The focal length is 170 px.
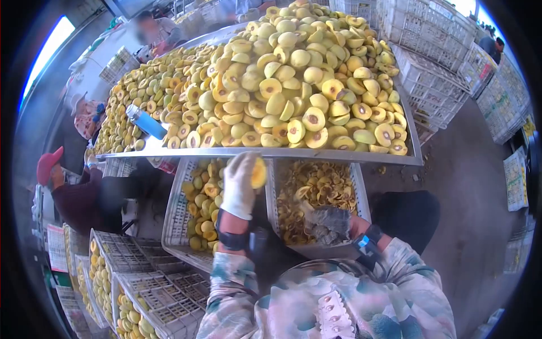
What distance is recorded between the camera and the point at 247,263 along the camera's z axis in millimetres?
340

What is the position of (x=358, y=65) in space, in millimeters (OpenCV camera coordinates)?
(272, -368, 447)

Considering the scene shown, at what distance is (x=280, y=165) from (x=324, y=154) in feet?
1.166

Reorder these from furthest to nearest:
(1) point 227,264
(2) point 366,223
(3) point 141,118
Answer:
(3) point 141,118 > (2) point 366,223 > (1) point 227,264

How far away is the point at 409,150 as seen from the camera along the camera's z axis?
41.1 centimetres

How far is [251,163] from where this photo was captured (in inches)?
12.85

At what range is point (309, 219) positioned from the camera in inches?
14.08

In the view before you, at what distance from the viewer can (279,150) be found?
0.455 m

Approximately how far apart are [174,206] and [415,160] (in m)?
0.958

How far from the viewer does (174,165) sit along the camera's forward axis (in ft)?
2.801

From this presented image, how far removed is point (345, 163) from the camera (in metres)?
0.701

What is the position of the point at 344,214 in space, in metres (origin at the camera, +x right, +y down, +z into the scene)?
(0.149, 0.087, 0.353)

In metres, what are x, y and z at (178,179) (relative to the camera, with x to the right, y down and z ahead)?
(-0.469, 0.023, 0.738)

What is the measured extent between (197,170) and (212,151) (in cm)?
39.6

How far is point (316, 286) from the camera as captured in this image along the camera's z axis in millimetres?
274

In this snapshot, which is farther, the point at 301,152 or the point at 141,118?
the point at 141,118

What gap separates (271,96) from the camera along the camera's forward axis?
439 millimetres

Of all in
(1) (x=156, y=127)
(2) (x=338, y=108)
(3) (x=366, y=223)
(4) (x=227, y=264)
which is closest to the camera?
(4) (x=227, y=264)

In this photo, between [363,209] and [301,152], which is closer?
[301,152]

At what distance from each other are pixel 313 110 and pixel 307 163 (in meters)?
0.343

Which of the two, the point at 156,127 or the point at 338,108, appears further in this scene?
the point at 156,127

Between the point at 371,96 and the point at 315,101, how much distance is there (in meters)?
0.192

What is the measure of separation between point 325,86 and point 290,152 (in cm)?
22.1
